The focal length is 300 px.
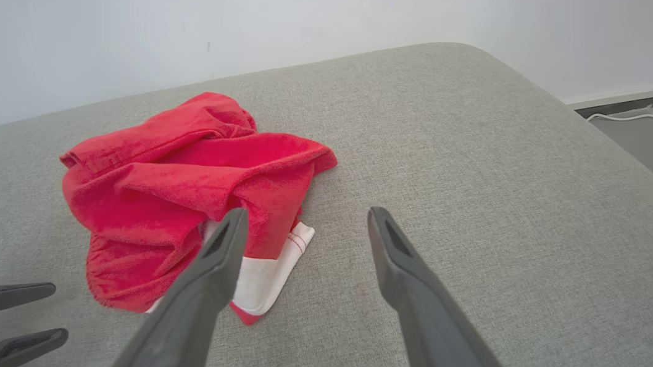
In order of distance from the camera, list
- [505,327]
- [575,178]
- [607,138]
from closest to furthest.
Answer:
[505,327]
[575,178]
[607,138]

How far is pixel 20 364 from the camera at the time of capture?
136 mm

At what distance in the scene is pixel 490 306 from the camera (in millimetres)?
189

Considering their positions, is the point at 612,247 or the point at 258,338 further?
the point at 612,247

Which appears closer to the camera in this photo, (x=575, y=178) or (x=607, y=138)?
(x=575, y=178)

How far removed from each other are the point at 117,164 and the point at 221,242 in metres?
0.126

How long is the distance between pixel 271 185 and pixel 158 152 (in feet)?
0.234

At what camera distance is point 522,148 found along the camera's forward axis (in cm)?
28.0

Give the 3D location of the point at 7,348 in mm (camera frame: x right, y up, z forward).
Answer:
(-157, -81, 133)

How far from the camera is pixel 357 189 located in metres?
0.251

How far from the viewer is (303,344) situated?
181mm

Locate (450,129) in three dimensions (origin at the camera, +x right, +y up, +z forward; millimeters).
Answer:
(120, 52, 298)

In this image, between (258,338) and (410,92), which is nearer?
(258,338)

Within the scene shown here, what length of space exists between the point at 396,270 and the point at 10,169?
1.348 feet

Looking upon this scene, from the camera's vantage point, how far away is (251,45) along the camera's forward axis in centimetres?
55.2

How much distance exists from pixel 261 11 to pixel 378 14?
0.213 m

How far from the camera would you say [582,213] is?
23.2 cm

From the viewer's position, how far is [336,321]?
0.618ft

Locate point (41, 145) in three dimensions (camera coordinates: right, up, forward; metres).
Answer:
(-0.329, 0.044, 0.325)

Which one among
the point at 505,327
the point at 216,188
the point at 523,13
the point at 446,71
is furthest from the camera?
the point at 523,13

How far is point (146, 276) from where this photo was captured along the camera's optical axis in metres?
0.169

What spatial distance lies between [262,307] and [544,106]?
35.6cm

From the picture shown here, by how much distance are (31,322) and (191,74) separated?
1.602ft
